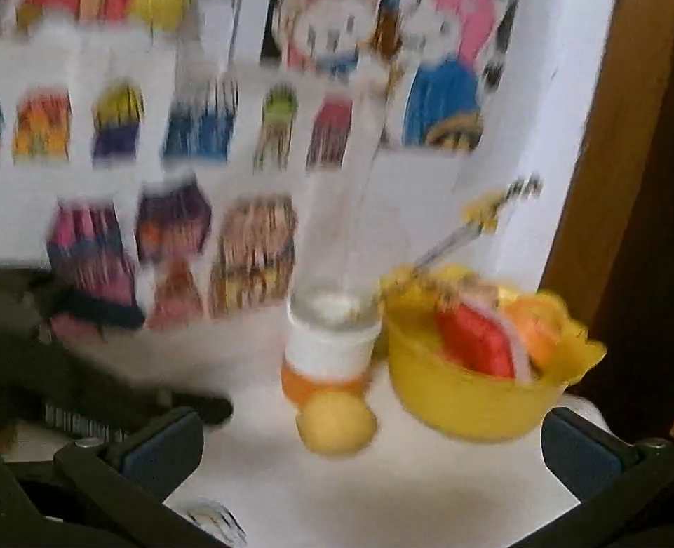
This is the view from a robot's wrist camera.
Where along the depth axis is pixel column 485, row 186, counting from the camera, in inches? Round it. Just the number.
22
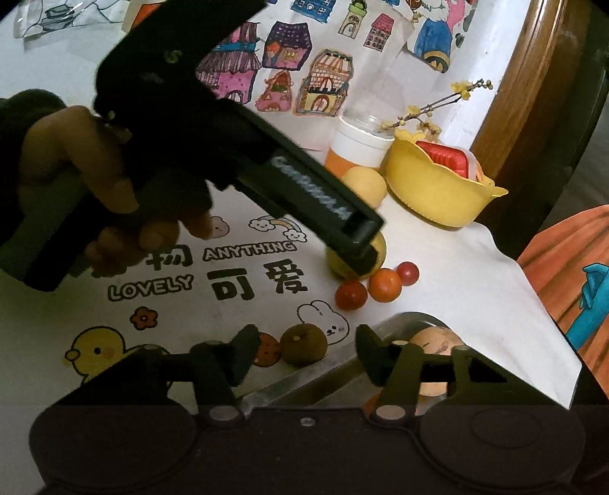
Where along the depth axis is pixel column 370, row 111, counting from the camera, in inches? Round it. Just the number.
16
